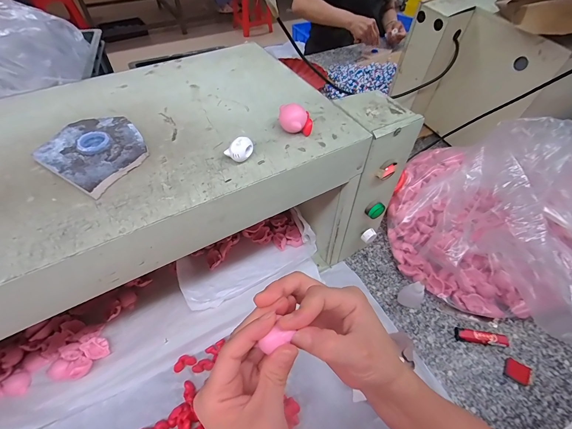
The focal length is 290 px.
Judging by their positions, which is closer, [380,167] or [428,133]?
[380,167]

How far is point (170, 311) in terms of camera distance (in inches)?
18.14

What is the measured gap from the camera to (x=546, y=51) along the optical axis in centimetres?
52.5

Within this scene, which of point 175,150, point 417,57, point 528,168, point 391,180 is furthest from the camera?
point 417,57

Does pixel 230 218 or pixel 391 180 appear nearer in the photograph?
pixel 230 218

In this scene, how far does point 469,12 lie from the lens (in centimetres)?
60.8

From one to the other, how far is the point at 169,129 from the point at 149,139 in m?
0.025

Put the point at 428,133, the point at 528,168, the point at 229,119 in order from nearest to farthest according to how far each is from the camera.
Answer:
1. the point at 229,119
2. the point at 528,168
3. the point at 428,133

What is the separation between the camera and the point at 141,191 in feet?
0.857

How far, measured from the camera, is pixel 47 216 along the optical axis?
9.48 inches

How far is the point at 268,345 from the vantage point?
0.215 m

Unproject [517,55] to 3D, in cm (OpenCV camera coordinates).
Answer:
(44.8, -30.7, 56.1)

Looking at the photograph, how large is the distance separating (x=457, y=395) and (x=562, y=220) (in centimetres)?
31.5

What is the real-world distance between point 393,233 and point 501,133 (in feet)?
0.773

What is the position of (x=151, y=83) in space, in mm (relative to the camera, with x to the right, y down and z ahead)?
(-178, -174, 384)

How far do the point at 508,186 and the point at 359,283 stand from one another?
0.857 feet

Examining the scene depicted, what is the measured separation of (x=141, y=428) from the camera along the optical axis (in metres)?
0.385

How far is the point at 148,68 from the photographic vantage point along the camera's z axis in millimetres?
411

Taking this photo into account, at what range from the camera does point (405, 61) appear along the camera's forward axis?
2.308 feet

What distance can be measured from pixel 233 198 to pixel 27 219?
0.168 meters

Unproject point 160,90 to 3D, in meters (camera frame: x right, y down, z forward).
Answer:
(-0.161, -0.159, 0.372)

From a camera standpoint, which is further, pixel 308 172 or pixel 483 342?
pixel 483 342

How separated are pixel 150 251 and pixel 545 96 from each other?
1142 mm
